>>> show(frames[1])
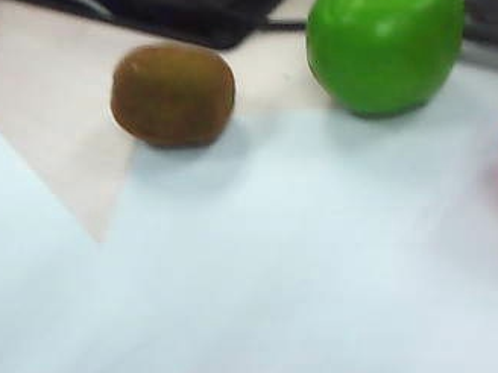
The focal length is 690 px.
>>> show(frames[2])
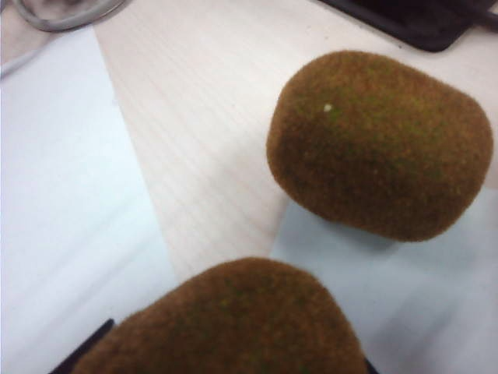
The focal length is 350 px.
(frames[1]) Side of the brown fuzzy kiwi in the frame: left.
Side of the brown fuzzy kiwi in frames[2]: right.
